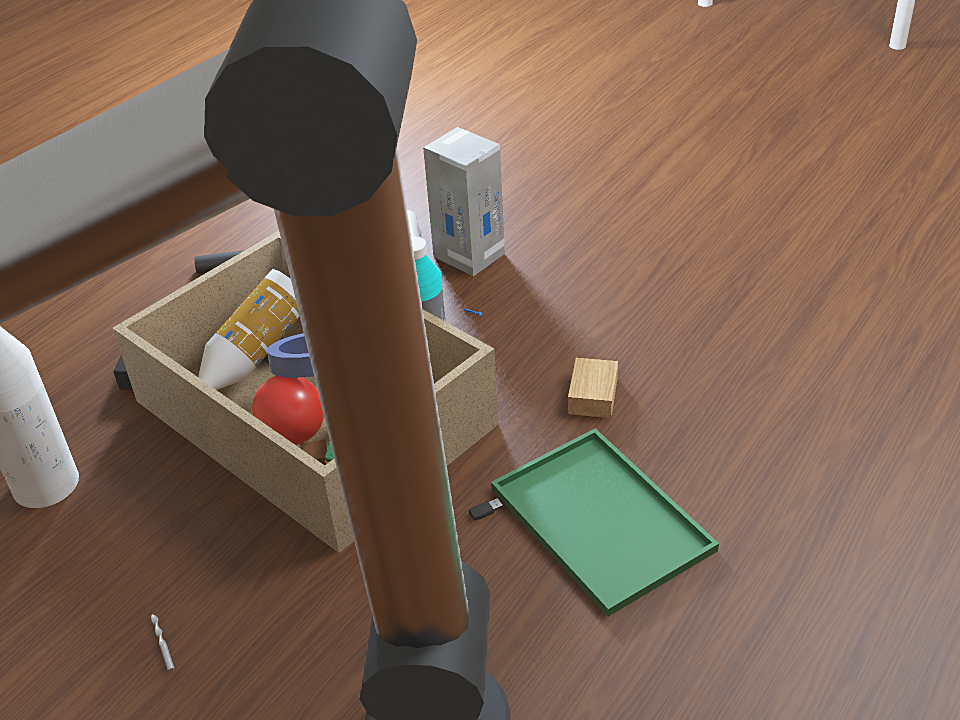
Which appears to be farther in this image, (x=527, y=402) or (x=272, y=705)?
(x=527, y=402)

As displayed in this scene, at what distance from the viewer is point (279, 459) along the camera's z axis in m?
1.24

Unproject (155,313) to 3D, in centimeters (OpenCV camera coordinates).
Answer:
(-39.5, -5.7, 141.1)

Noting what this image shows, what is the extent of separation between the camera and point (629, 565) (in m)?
1.22

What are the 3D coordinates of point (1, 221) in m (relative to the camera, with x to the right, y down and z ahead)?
(-0.256, -0.074, 0.620)

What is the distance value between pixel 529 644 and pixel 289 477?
0.31m

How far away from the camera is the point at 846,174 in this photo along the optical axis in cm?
177.6

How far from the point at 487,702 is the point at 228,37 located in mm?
1588

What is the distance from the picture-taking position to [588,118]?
6.380ft

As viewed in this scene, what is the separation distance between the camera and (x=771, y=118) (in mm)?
1914

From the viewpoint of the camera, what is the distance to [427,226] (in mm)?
1727

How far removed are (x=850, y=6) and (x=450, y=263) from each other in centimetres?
108.4

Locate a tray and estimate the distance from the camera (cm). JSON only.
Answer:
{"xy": [604, 520], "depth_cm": 127.3}

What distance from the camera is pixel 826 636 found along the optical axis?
1.15 metres

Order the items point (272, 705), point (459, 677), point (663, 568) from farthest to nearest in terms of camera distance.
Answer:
point (663, 568) > point (272, 705) > point (459, 677)

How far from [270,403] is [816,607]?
0.62 meters

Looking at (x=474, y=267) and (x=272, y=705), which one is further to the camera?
(x=474, y=267)

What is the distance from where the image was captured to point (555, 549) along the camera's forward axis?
4.045ft
